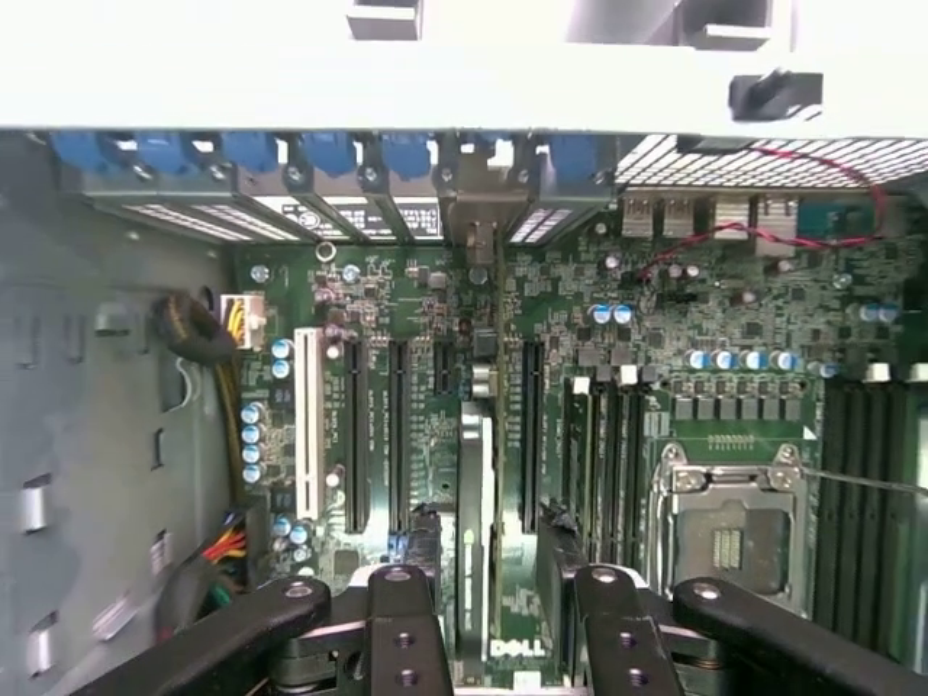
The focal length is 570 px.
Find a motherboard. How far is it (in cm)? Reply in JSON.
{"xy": [577, 380], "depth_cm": 24.7}
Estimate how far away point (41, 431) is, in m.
0.150
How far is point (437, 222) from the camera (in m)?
0.202
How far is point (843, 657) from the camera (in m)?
0.080
